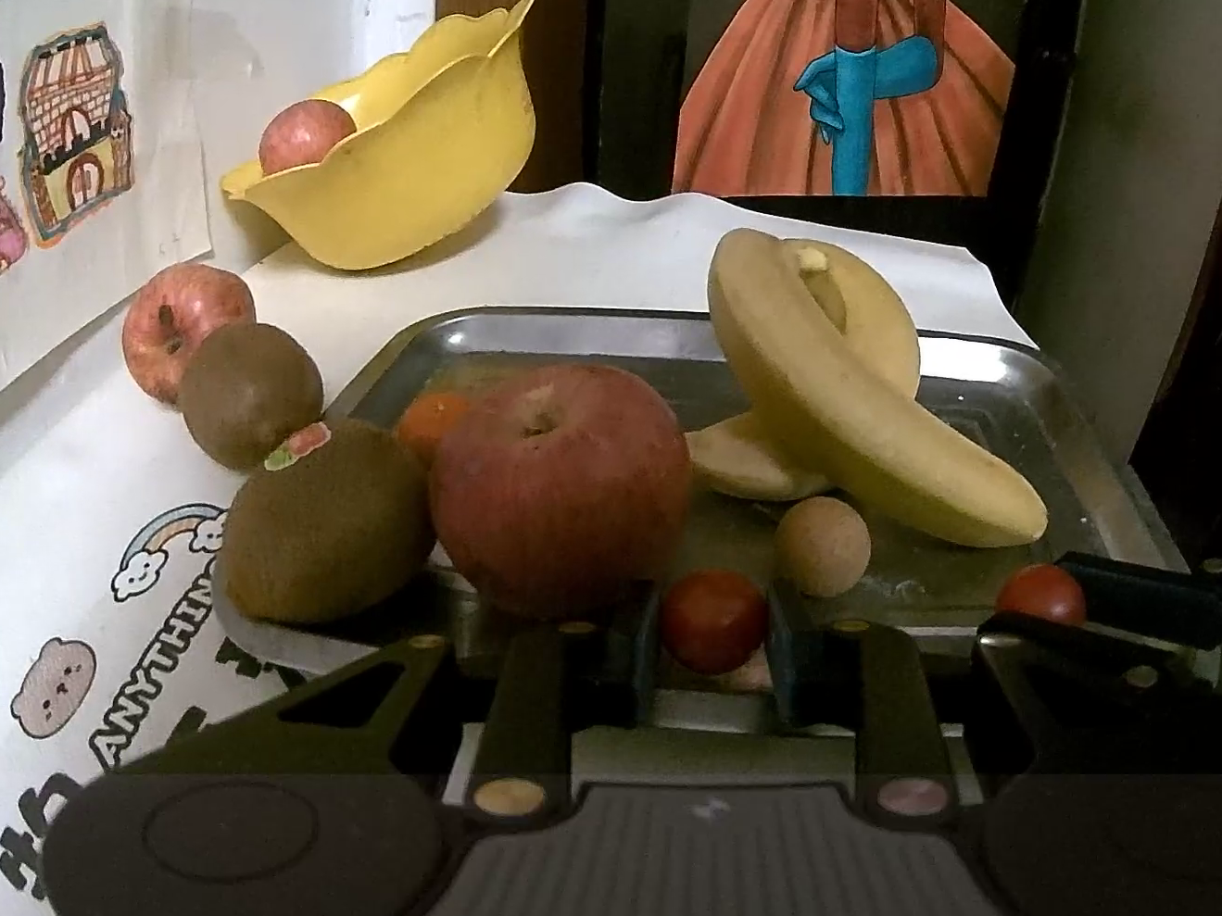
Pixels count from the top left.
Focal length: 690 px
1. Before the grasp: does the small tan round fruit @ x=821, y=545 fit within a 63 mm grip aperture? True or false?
True.
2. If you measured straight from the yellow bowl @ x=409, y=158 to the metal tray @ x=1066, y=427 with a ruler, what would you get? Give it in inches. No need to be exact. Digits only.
13
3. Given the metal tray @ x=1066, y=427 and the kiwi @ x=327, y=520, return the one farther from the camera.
metal tray
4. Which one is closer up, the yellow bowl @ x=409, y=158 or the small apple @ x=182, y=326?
small apple
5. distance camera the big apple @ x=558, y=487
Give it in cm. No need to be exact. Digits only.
15
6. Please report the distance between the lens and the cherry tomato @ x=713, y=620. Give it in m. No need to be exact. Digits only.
0.15
